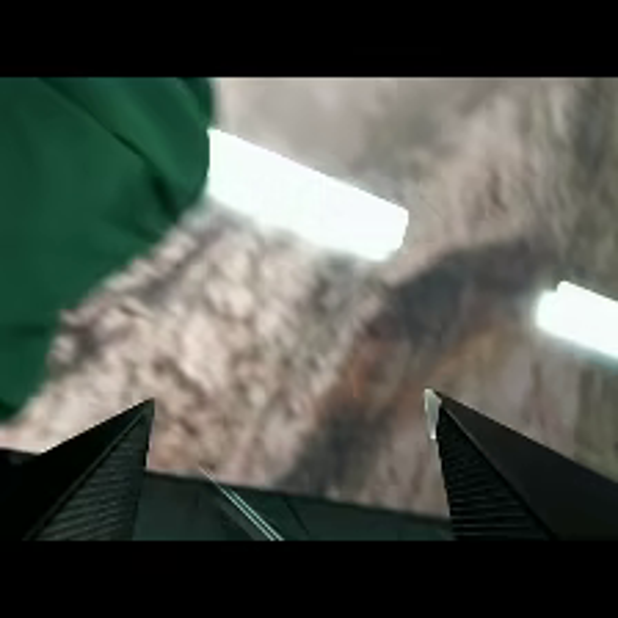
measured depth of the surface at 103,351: 35.5 cm
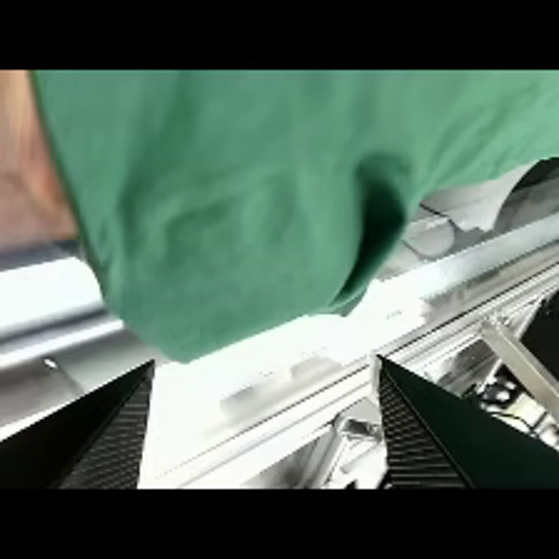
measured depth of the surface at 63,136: 17.2 cm
